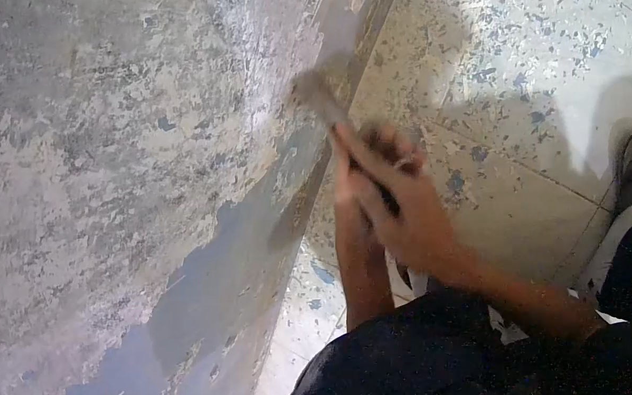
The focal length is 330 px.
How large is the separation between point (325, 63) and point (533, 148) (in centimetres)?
31.5

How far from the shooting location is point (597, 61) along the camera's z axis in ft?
0.968

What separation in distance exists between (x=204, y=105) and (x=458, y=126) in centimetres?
35.6

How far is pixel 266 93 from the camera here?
24.6cm

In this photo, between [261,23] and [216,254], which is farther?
[216,254]

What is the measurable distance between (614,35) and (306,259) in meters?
0.645

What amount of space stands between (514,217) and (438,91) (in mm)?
224

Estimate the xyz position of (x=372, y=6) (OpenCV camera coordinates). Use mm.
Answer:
(60, -226, 333)

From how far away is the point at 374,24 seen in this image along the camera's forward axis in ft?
1.232

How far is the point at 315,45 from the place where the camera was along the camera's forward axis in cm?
27.4

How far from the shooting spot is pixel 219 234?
0.281 meters

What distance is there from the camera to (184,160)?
0.193 metres

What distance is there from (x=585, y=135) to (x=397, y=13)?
1.083 feet

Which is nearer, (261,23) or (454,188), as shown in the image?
(261,23)

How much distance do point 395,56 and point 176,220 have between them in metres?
0.360

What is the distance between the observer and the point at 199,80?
168 millimetres

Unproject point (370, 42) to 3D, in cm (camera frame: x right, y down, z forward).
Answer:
(6.8, -20.7, 39.6)

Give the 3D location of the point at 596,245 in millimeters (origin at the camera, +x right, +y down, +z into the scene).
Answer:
(426, 91, 361)

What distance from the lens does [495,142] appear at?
0.403 meters

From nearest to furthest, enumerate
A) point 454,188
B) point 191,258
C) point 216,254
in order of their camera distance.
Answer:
point 191,258 < point 216,254 < point 454,188

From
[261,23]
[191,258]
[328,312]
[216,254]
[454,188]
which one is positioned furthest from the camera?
[328,312]

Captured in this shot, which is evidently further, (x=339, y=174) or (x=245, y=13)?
(x=339, y=174)

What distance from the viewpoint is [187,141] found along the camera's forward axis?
187 mm
